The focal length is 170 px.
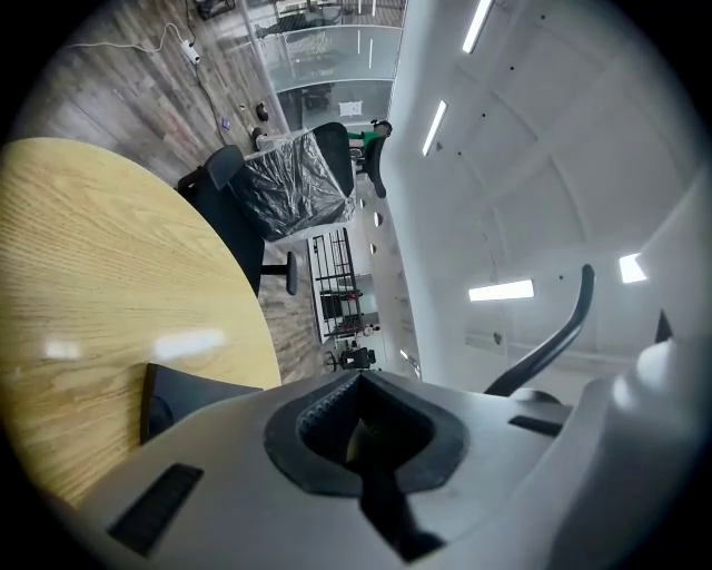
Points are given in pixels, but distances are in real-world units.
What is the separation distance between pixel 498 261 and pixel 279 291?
12.199 feet

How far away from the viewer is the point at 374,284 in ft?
17.174

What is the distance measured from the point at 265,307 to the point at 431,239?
12.398 feet

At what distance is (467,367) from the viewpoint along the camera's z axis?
343.4 cm

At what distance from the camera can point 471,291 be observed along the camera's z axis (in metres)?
2.458

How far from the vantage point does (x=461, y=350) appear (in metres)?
3.544

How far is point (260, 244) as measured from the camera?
87.3cm

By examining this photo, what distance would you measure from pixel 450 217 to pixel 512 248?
1.861 metres

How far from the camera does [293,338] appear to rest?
2132 millimetres

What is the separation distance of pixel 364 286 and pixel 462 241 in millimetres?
3122

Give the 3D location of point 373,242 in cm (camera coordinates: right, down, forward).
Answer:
(47.8, -141.5, 514.9)

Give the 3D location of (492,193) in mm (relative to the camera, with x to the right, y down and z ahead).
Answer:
(2513, -1764, 2403)

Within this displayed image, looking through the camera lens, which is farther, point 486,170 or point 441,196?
point 441,196

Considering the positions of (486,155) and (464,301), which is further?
(464,301)

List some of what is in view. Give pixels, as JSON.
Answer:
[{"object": "flat black slab", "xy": [177, 401]}, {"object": "tabletop", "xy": [100, 290]}]

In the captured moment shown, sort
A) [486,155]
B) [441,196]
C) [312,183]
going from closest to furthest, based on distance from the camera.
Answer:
[312,183] < [486,155] < [441,196]

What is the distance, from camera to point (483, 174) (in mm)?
2455

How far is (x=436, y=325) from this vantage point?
3.571 meters
